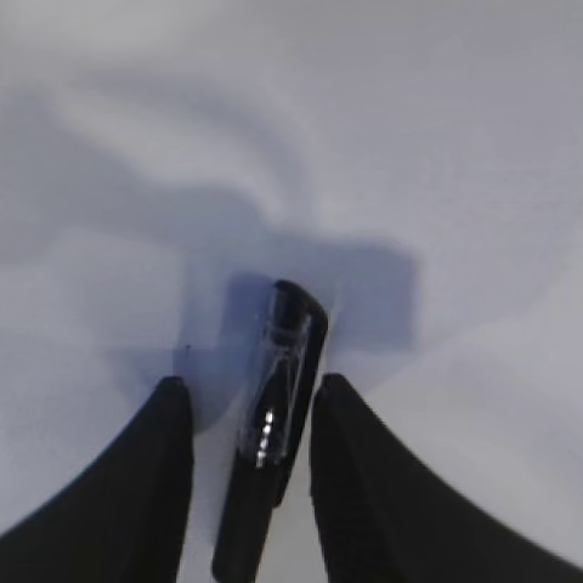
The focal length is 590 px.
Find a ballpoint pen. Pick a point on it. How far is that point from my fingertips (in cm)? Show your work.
Where the fingertips would meet: pixel (249, 393), depth ≈ 12.1 cm
Ballpoint pen: pixel (296, 327), depth ≈ 11.7 cm
Forward = object depth - fingertip depth = 11.7 - 12.1 = -0.4 cm
Right of the fingertips ≈ 0.9 cm
Down from the fingertips ≈ -1.4 cm
Distance = √(forward² + right² + down²) = √((-0.4)² + 0.9² + (-1.4)²) = 1.7 cm
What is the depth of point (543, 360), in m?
0.134
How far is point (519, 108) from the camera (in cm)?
11.7
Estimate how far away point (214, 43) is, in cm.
10.7
